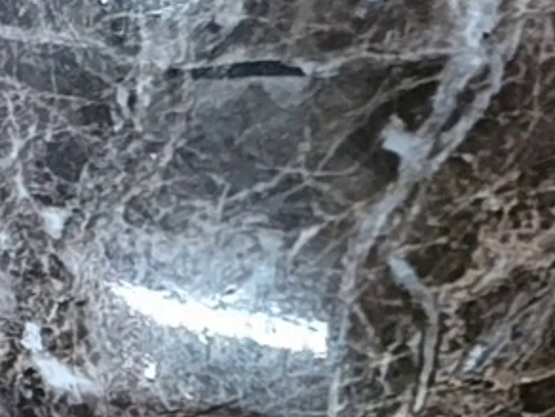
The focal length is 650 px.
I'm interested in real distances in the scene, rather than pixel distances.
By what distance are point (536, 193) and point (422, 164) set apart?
0.65 inches

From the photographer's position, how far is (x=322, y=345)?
0.100m

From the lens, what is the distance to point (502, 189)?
86 millimetres

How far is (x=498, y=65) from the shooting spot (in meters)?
0.082

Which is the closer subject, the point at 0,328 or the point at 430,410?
the point at 430,410

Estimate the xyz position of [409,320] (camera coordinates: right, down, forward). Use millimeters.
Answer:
(20, 17, 94)

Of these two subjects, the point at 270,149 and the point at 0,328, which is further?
the point at 0,328

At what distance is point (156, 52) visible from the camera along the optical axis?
0.097 metres

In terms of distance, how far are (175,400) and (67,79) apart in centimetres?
5.7

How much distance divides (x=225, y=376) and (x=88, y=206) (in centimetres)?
3.6

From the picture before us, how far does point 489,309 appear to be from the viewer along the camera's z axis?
0.296 feet

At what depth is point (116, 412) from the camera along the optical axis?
0.116 meters

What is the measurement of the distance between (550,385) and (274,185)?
0.052 meters

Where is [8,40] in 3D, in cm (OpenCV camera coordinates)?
(-4.7, -2.9, 10.4)

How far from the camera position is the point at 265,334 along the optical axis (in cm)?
10.2

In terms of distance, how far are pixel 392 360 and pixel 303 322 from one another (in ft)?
0.049

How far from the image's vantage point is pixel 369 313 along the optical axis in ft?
0.315

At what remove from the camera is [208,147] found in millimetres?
98

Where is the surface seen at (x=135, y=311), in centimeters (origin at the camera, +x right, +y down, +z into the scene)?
(-2.4, 1.7, 10.9)

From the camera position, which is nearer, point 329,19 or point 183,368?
point 329,19
